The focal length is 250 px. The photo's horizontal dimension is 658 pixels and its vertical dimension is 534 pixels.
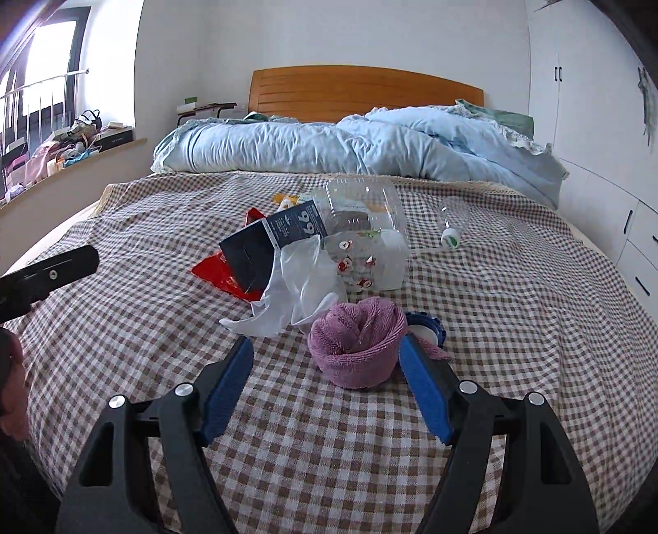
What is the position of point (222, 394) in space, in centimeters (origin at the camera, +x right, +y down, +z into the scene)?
(-3.6, 4.2, 7.5)

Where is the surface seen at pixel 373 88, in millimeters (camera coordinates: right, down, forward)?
(321, -1291, 1420)

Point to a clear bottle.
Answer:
(452,224)

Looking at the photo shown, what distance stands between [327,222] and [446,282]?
0.573ft

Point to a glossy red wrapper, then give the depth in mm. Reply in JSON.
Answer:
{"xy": [216, 273], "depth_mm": 249}

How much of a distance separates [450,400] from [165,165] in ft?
3.365

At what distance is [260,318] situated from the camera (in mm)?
207

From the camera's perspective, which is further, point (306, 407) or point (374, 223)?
point (374, 223)

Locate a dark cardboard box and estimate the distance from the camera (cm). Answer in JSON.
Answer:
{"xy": [267, 247], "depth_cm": 21.9}

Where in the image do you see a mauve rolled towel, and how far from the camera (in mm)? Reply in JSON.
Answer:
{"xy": [356, 343], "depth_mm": 170}

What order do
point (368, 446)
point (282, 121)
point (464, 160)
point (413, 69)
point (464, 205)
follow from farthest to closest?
point (413, 69)
point (282, 121)
point (464, 160)
point (464, 205)
point (368, 446)

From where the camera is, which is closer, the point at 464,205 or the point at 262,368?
the point at 262,368

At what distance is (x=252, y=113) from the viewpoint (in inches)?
39.76

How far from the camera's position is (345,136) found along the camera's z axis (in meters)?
0.646

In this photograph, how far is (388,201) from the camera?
13.46 inches

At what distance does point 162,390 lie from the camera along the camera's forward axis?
0.471 feet

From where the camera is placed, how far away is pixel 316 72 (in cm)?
141.3

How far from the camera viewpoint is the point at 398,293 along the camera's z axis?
0.283 meters

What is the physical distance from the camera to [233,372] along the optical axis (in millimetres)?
87

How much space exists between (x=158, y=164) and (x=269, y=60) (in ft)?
4.633

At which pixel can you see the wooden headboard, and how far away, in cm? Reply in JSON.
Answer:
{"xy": [362, 93], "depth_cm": 144.6}

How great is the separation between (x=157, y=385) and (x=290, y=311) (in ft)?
0.411

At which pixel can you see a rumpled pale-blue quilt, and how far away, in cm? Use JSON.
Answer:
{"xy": [329, 148], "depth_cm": 63.5}
